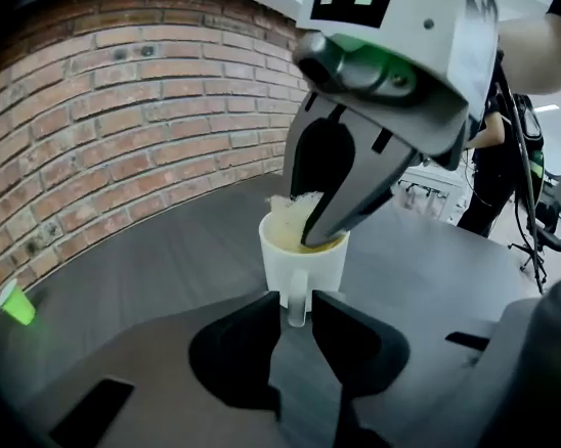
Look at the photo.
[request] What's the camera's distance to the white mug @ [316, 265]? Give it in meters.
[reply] 0.106 m.
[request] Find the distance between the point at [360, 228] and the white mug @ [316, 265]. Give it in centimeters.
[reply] 22.0 cm.
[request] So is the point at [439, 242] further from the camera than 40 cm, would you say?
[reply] No.
